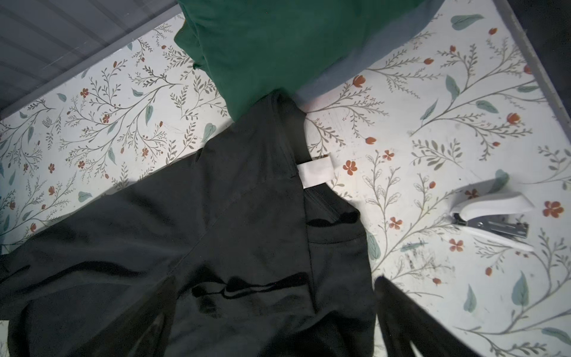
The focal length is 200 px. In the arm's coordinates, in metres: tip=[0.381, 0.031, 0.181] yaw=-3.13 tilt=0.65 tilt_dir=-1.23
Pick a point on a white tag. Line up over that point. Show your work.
White tag: pixel (316, 171)
Where the gripper would land: (305, 235)
Gap right in the image ≈ 0.018 m
Gap up in the image ≈ 0.076 m
Image right, in the arm's axes = (cos(yaw), sin(yaw)) = (cos(-3.13), sin(-3.13)) = (-1.000, -0.012)
Image up, in the arm's axes = (-sin(yaw), cos(yaw)) = (0.012, -1.000)
Move = gap right × image right + gap up × image up = 0.018 × (-1.000, -0.012) + 0.076 × (0.012, -1.000) = (-0.017, -0.076) m
Goal = tip + move = (0.381, 0.031) + (-0.017, -0.076) = (0.364, -0.045) m
Length of the move = √((-0.017)² + (-0.076)²) = 0.078 m
Lined up already (within 0.02 m)? 0.078 ≥ 0.02, so no
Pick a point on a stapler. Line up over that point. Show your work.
Stapler: pixel (491, 216)
Where the gripper would land: (305, 235)
Gap right in the image ≈ 0.187 m
Gap up in the image ≈ 0.024 m
Image right, in the arm's axes = (cos(yaw), sin(yaw)) = (cos(-3.13), sin(-3.13)) = (-1.000, -0.012)
Image up, in the arm's axes = (-sin(yaw), cos(yaw)) = (0.012, -1.000)
Move = gap right × image right + gap up × image up = 0.187 × (-1.000, -0.012) + 0.024 × (0.012, -1.000) = (-0.187, -0.026) m
Goal = tip + move = (0.381, 0.031) + (-0.187, -0.026) = (0.194, 0.005) m
Length of the move = √((-0.187)² + (-0.026)²) = 0.189 m
Lined up already (within 0.02 m)? 0.189 ≥ 0.02, so no
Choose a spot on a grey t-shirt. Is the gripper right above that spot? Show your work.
Grey t-shirt: pixel (355, 70)
Where the gripper would land: (305, 235)
Gap right in the image ≈ 0.066 m
Gap up in the image ≈ 0.179 m
Image right, in the arm's axes = (cos(yaw), sin(yaw)) = (cos(-3.13), sin(-3.13)) = (-1.000, -0.012)
Image up, in the arm's axes = (-sin(yaw), cos(yaw)) = (0.012, -1.000)
Move = gap right × image right + gap up × image up = 0.066 × (-1.000, -0.012) + 0.179 × (0.012, -1.000) = (-0.064, -0.180) m
Goal = tip + move = (0.381, 0.031) + (-0.064, -0.180) = (0.317, -0.149) m
Length of the move = √((-0.064)² + (-0.180)²) = 0.191 m
Lined up (within 0.02 m)? 0.191 ≥ 0.02, so no
